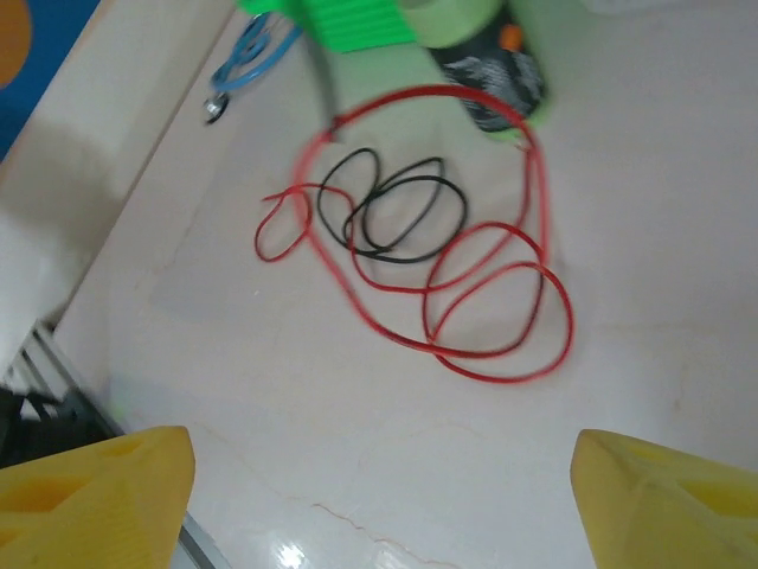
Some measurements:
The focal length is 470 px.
I'm aiming for the small dark jar at (492,83): left or right from here?
A) left B) right
Answer: B) right
How far does the hand need to go straight ahead to be even with the small dark jar at (492,83)?
A) 10.1 centimeters B) 20.8 centimeters C) 4.9 centimeters
Answer: B) 20.8 centimeters
